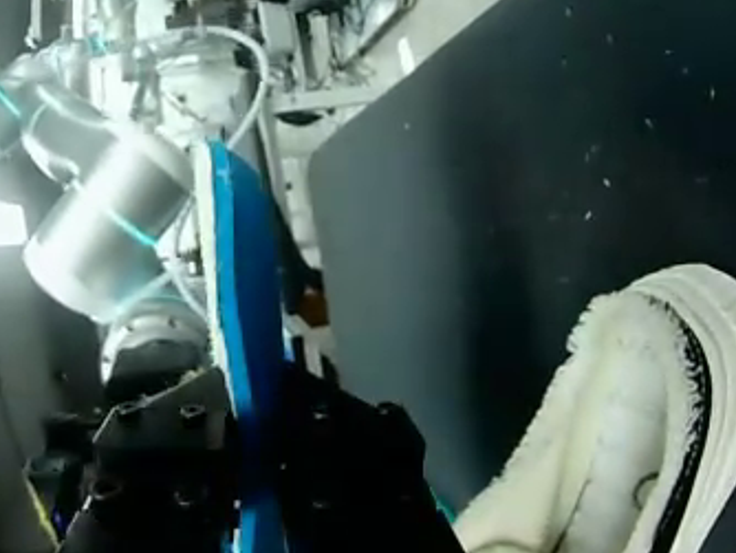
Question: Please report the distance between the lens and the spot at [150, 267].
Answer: 14.6 inches.

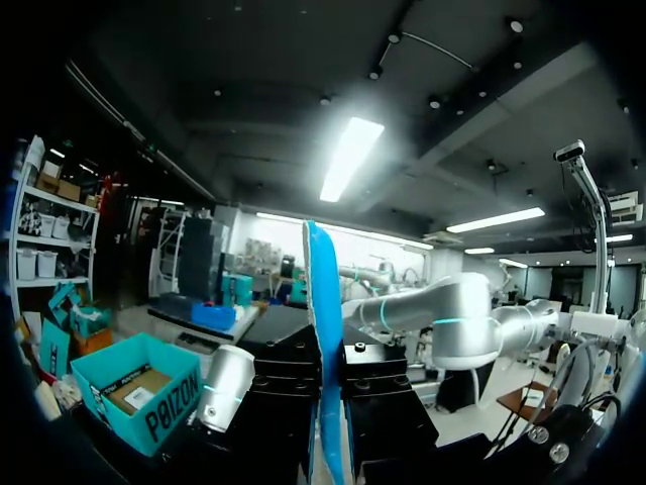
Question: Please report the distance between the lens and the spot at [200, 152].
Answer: 121.1 inches.

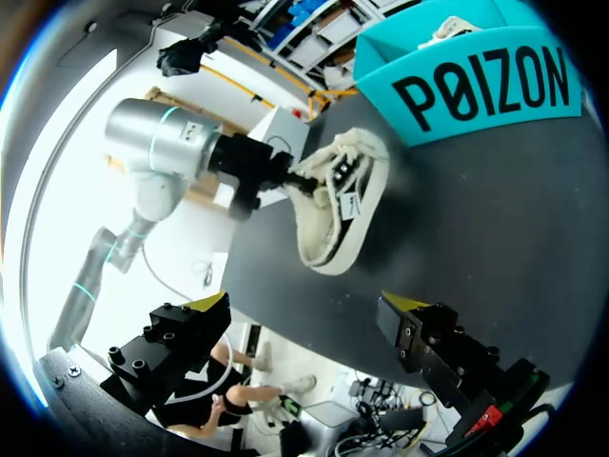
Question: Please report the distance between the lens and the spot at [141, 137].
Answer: 7.1 inches.

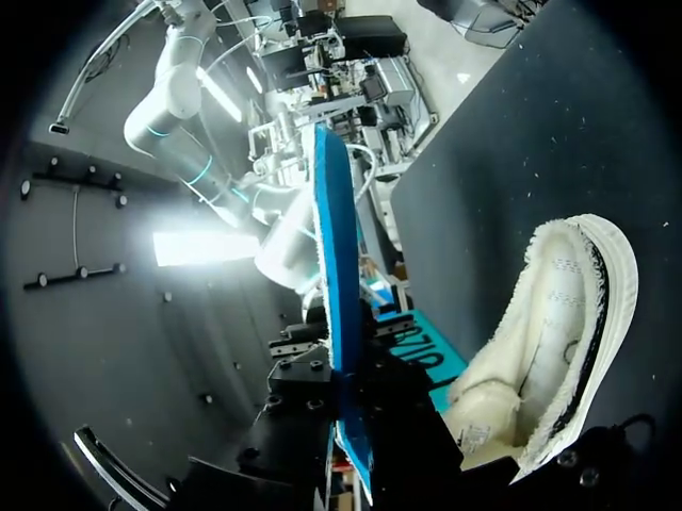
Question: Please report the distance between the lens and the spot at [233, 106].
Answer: 119.6 inches.

